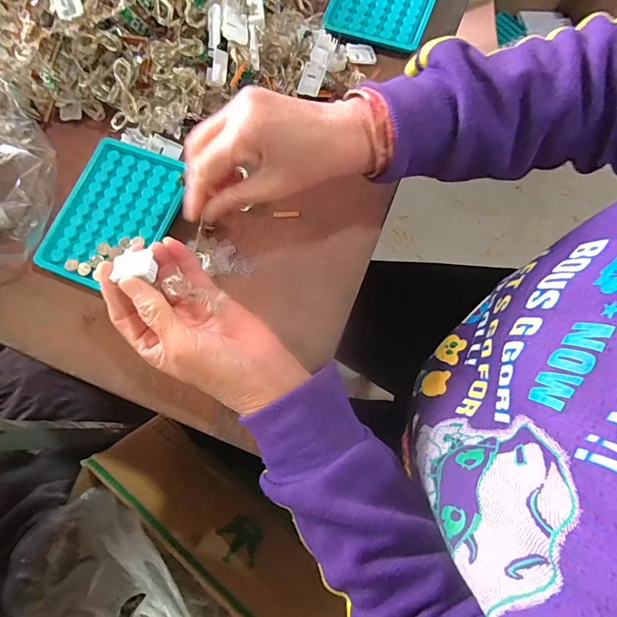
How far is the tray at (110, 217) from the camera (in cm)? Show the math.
Opposite edges: (154, 152), (77, 283)
Physical span ≈ 13.2 cm
Apparent span = √((154 − 77)² + (283 − 152)²) = 152 px
Focal length ≈ 410 px
Distance = focal length × physical span / apparent span = 410 × 13.2 / 152 = 35.6 cm
